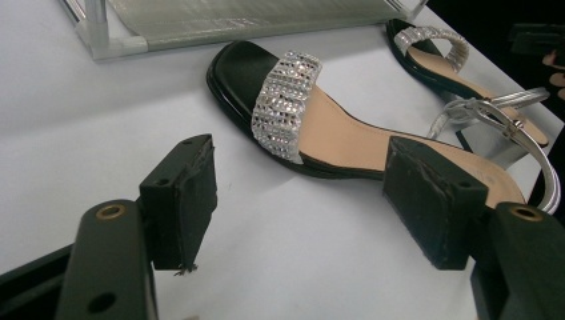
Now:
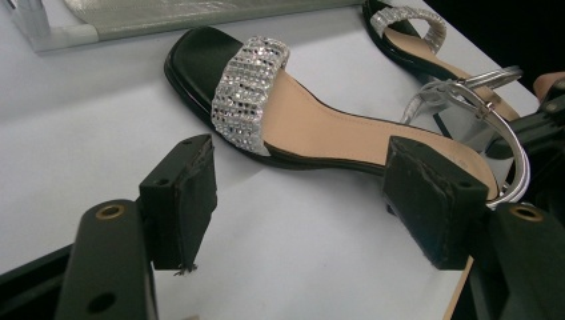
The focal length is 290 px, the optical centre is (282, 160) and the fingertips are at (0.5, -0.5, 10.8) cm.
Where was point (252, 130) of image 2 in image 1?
[290, 138]
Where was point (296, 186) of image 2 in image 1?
[325, 194]
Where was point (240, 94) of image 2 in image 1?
[280, 104]
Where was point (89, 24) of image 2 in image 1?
[141, 36]
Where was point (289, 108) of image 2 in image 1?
[321, 119]
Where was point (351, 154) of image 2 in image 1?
[377, 165]
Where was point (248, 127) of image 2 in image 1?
[286, 135]
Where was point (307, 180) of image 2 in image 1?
[336, 189]
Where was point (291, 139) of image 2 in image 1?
[323, 149]
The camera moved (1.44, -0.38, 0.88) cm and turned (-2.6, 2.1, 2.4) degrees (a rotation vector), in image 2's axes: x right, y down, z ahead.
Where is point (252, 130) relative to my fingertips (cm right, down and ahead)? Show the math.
Match in image 1: (290, 138)
Lens distortion: small
Corrected for the turn = (290, 138) rotated by (2.6, -2.1, -2.4) degrees = (278, 125)
Parallax in x = 278 - 252 = 26 px
Pixels from centre = 278 - 282 = -4 px
Depth = (focal length * move right - pixels from centre * move ahead) / parallax = (290 * 1.44 - (-4) * 0.88) / 26 = (417.6 - (-3.52)) / 26 = 421.12 / 26 = 16.2 cm
Right of the camera = (x - centre x) * depth / focal length = (252 - 282) * 16.2 / 290 = -1.7 cm
Down from the camera = (y - centre y) * depth / focal length = (130 - 160) * 16.2 / 290 = -1.7 cm
From the fingertips = (right, down, depth) - fingertips = (-1.7, -1.7, 16.2) - (0.5, -0.5, 10.8) = (-2.2, -1.2, 5.4) cm
Between the fingers? no
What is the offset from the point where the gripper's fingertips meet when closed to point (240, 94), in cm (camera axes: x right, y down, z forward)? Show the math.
Match in image 1: (280, 104)
Lens distortion: small
Corrected for the turn = (280, 104) rotated by (2.6, -2.1, -2.4) degrees = (267, 91)
Parallax in x = 267 - 240 = 27 px
Pixels from centre = 267 - 282 = -15 px
Depth = (focal length * move right - pixels from centre * move ahead) / parallax = (290 * 1.44 - (-15) * 0.88) / 27 = (417.6 - (-13.2)) / 27 = 430.8 / 27 = 16.0 cm
Right of the camera = (x - centre x) * depth / focal length = (240 - 282) * 16.0 / 290 = -2.3 cm
Down from the camera = (y - centre y) * depth / focal length = (94 - 160) * 16.0 / 290 = -3.6 cm
From the fingertips = (right, down, depth) - fingertips = (-2.3, -3.6, 16.0) - (0.5, -0.5, 10.8) = (-2.8, -3.1, 5.2) cm
Between the fingers? no
